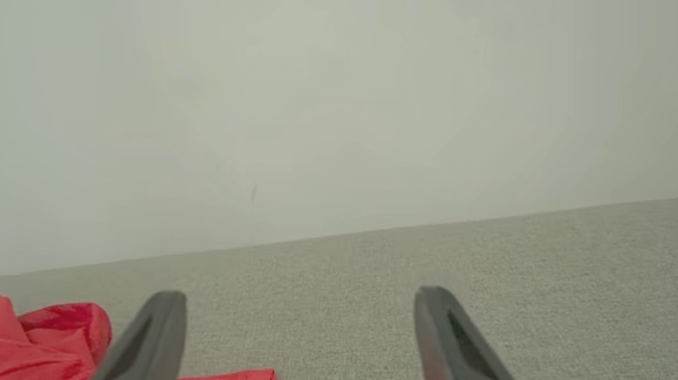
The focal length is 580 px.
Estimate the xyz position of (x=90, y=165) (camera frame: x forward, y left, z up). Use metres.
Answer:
(0.649, 0.279, 0.028)

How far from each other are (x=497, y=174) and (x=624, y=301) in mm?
308

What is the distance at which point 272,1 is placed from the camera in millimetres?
596

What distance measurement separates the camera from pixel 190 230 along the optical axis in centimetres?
66.5

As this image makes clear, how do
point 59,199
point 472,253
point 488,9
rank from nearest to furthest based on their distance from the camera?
1. point 472,253
2. point 488,9
3. point 59,199

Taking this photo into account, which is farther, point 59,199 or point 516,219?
point 59,199

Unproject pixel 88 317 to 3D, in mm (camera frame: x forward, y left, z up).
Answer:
(334, 152, -77)

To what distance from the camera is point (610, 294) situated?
1.115 feet

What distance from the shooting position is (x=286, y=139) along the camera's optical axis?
63.1cm

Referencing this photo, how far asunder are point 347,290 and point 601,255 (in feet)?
0.58

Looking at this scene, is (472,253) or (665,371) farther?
(472,253)

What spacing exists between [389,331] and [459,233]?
6.20 inches

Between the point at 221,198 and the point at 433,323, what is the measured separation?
576 mm

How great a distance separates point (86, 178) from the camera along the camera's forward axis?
653mm

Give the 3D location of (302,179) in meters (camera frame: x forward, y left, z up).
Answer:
(0.642, 0.039, 0.011)

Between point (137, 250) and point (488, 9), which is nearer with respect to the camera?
point (488, 9)

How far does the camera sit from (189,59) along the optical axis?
61.3 centimetres

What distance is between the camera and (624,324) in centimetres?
30.7

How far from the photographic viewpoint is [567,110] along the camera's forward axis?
60.7cm

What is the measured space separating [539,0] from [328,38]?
20.4 cm

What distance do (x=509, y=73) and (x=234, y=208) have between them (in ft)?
1.06

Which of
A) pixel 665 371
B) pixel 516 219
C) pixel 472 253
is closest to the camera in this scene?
pixel 665 371

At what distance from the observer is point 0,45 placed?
618mm
